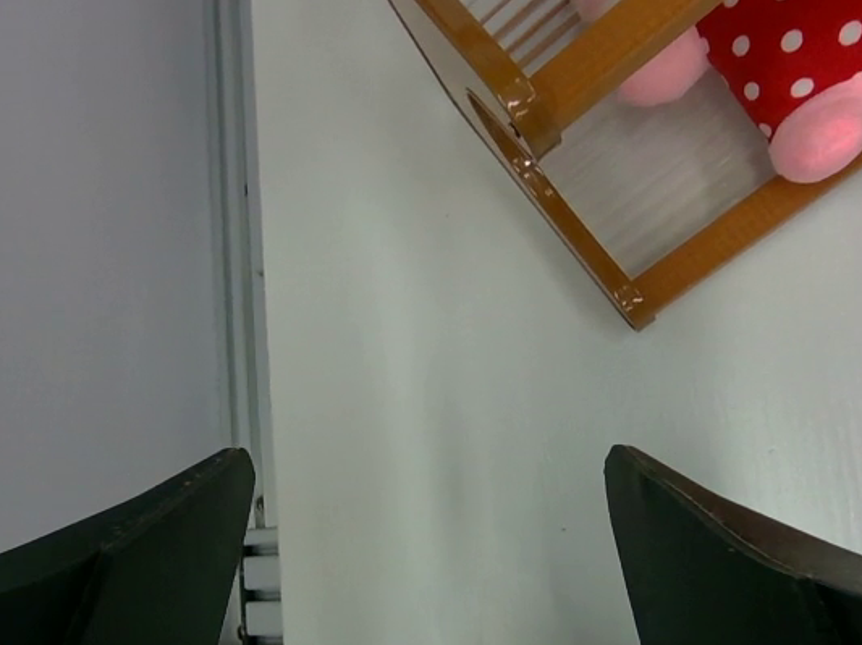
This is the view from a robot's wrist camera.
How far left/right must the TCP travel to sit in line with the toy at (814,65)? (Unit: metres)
Roughly 0.157 m to the right for the toy at (814,65).
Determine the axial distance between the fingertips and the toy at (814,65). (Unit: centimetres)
Roughly 18.2 cm ahead of the tips.
